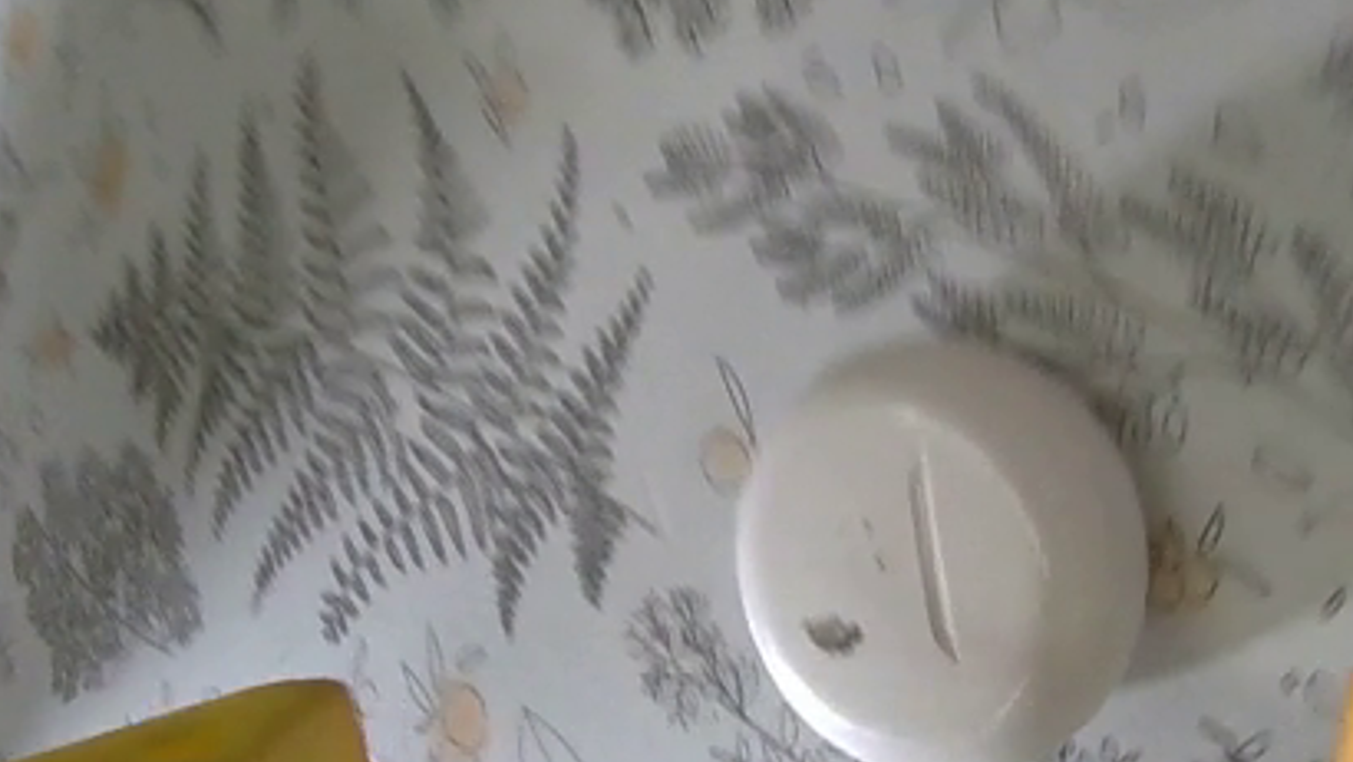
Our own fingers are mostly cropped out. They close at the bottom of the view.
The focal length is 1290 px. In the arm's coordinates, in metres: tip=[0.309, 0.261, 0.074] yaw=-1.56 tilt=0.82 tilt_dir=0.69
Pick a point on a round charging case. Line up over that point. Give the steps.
Round charging case: at (942, 555)
Going straight down, the gripper lands at: (1129, 646)
Error right in the image ≈ -0.016 m
Error up in the image ≈ 0.010 m
Image right, in the arm's axes = (cos(yaw), sin(yaw)) = (cos(-1.56), sin(-1.56)) = (0.011, -1.000)
Image up, in the arm's axes = (-sin(yaw), cos(yaw)) = (1.000, 0.011)
Move = error right × image right + error up × image up = -0.016 × (0.011, -1.000) + 0.010 × (1.000, 0.011) = (0.010, 0.016) m
New position = tip + move = (0.309, 0.261) + (0.010, 0.016) = (0.319, 0.277) m
Length of the move = √(0.010² + 0.016²) = 0.019 m
Already lined up (within 0.02 m)? 0.019 < 0.02, so yes
